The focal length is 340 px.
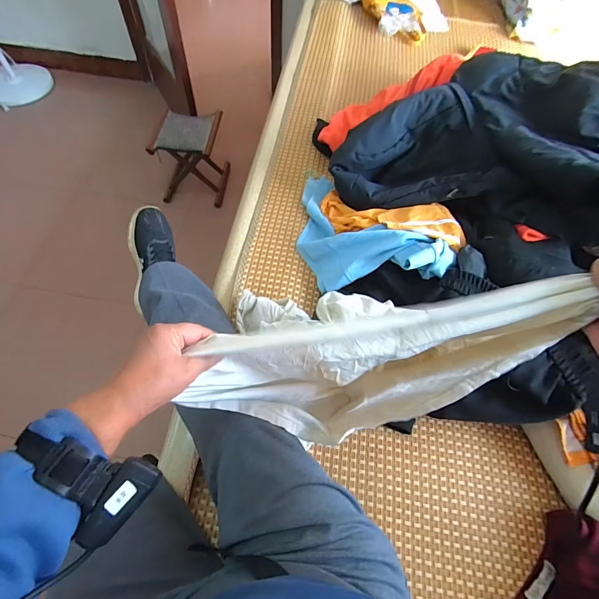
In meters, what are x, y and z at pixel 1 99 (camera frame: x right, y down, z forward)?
(-1.776, -1.188, 2.026)

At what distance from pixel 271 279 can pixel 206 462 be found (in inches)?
15.93

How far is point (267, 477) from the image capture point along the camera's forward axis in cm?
42.6

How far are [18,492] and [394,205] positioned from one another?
78.1cm

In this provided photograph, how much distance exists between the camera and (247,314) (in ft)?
2.187

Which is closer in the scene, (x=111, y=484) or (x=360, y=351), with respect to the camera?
(x=111, y=484)

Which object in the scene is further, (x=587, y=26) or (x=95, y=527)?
(x=587, y=26)

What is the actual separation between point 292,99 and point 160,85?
145.8 cm

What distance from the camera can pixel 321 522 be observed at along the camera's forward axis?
412 mm

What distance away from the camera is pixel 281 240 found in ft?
2.692

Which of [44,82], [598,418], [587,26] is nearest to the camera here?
[598,418]

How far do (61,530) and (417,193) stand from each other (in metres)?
0.804

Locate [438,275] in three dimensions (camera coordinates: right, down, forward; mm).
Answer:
(271, -45, 687)

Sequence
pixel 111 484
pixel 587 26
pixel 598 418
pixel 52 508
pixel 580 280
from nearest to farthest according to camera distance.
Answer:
1. pixel 52 508
2. pixel 111 484
3. pixel 598 418
4. pixel 580 280
5. pixel 587 26

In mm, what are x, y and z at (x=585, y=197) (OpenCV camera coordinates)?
(535, -190, 675)

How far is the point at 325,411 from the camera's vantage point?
20.97 inches

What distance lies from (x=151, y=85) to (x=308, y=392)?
2.464 metres

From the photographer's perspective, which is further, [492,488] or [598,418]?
[492,488]

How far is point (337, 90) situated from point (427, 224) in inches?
26.57

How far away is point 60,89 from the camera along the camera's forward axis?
7.092 ft

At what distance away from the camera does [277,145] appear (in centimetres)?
98.9

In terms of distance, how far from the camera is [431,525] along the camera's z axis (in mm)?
547

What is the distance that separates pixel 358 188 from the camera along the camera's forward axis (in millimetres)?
792
